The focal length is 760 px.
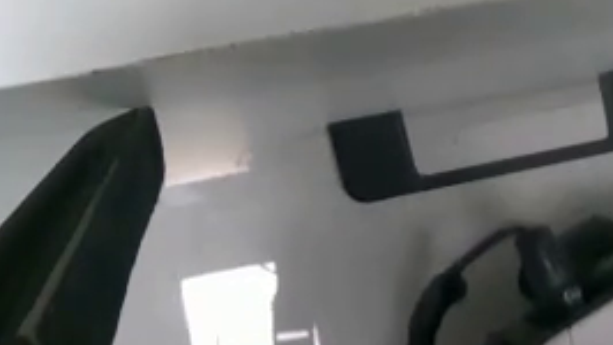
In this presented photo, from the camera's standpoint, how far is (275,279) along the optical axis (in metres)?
0.608

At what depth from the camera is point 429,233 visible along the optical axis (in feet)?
1.997

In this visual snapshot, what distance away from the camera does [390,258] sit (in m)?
0.609

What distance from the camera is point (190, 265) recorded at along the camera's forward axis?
1.991ft
